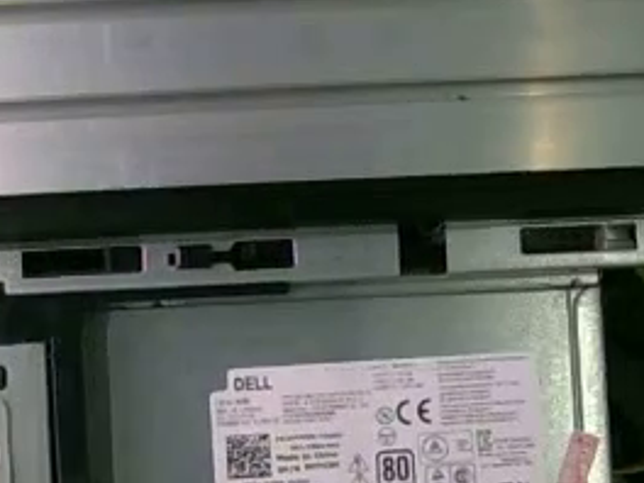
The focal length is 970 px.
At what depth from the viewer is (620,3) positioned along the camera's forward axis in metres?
0.421

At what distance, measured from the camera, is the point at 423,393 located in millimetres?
226

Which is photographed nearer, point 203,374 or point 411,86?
point 203,374

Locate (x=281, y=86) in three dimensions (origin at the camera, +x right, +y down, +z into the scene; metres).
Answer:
(-0.017, -0.061, 0.397)

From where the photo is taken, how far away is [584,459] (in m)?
0.229

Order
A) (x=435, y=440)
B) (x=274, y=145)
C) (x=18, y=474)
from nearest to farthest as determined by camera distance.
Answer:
(x=18, y=474), (x=435, y=440), (x=274, y=145)

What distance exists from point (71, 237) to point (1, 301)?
21 millimetres

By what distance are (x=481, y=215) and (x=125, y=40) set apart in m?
0.217

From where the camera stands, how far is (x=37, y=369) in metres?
0.204

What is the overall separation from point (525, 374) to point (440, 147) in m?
0.186

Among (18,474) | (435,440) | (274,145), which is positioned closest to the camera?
(18,474)

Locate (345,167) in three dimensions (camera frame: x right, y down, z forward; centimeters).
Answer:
(0.8, -2.9, 39.7)

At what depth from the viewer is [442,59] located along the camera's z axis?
0.408 meters

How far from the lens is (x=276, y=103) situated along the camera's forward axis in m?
0.396

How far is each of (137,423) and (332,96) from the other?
213 millimetres

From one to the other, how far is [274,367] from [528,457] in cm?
6.3

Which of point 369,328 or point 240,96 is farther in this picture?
point 240,96

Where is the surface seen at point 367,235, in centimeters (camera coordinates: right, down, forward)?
(1.0, -0.1, 21.9)

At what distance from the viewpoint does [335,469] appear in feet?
0.726

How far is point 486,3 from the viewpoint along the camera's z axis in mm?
414

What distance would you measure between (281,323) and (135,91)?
19.4cm

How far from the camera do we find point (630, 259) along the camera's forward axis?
0.228 meters
